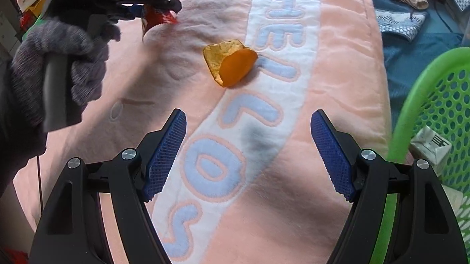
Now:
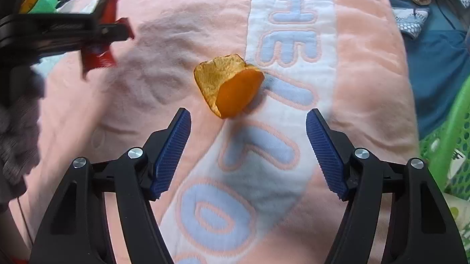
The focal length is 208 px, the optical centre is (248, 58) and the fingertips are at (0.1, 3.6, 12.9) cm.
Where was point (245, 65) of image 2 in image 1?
[243, 47]
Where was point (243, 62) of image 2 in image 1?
[241, 45]
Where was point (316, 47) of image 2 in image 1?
[302, 36]
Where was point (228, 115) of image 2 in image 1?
[228, 85]
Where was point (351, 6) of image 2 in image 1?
[334, 4]
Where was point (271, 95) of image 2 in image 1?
[263, 71]
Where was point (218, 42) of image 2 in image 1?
[223, 32]
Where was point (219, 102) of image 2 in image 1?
[222, 72]
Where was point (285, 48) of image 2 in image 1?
[277, 37]
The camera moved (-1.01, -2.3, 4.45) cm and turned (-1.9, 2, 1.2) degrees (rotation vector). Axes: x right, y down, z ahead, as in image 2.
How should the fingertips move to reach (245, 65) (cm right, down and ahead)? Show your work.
Match in image 1: (243, 47)
Lens distortion: small
Without the rotation = (243, 47) rotated by (1.9, -2, -1.2) degrees = (235, 40)
Parallax in y = 40 - 65 = -25 px
Pixels from centre = 40 - 58 = -18 px
Depth = (focal length × move down - pixels from centre × move ahead) / parallax = (208 × (-2.3) - (-18) × 4.45) / (-25) = (-478.4 - (-80.1)) / (-25) = -398.3 / (-25) = 15.9 cm
Right of the camera = (x - centre x) × depth / focal length = (245 - 248) × 15.9 / 208 = -0.2 cm
Down from the camera = (y - centre y) × depth / focal length = (65 - 58) × 15.9 / 208 = 0.5 cm
From the fingertips = (right, down, depth) - fingertips = (-0.2, 0.5, 15.9) - (0.1, 3.6, 12.9) = (-0.3, -3.1, 3.0) cm
Between the fingers? no
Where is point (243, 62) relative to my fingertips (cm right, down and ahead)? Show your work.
Match in image 1: (241, 45)
Lens distortion: small
Without the rotation = (241, 45) rotated by (1.9, -2, -1.2) degrees = (233, 38)
Parallax in y = 38 - 62 = -24 px
Pixels from centre = 38 - 58 = -20 px
Depth = (focal length × move down - pixels from centre × move ahead) / parallax = (208 × (-2.3) - (-20) × 4.45) / (-24) = (-478.4 - (-89)) / (-24) = -389.4 / (-24) = 16.2 cm
Right of the camera = (x - centre x) × depth / focal length = (243 - 248) × 16.2 / 208 = -0.4 cm
Down from the camera = (y - centre y) × depth / focal length = (62 - 58) × 16.2 / 208 = 0.3 cm
From the fingertips = (right, down, depth) - fingertips = (-0.4, 0.3, 16.2) - (0.1, 3.6, 12.9) = (-0.5, -3.3, 3.3) cm
Between the fingers? no
